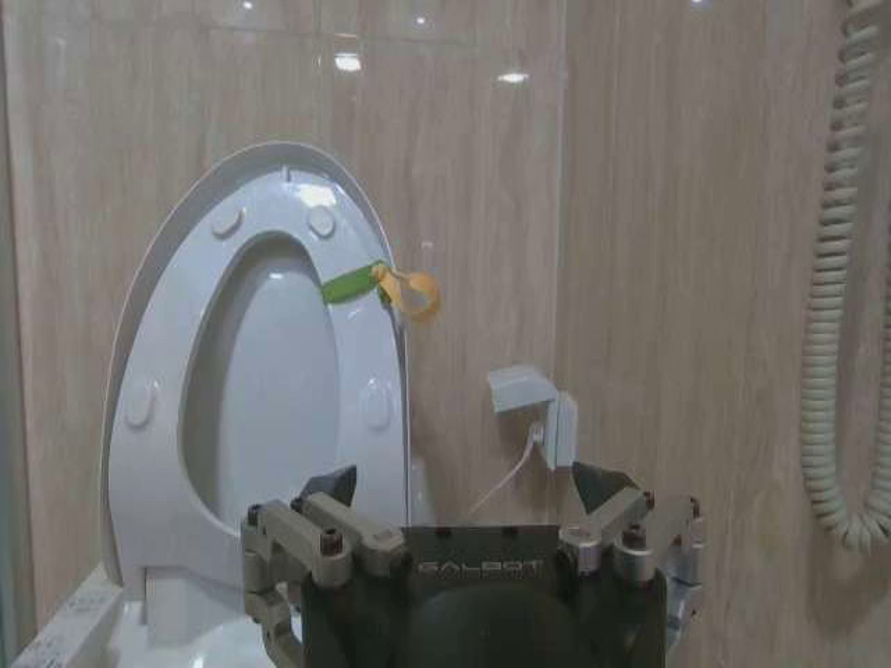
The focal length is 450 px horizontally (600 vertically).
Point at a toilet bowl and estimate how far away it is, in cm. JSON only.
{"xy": [252, 386], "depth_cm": 65.6}
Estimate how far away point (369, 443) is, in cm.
58.6
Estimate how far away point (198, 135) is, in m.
0.90
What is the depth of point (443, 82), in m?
0.94
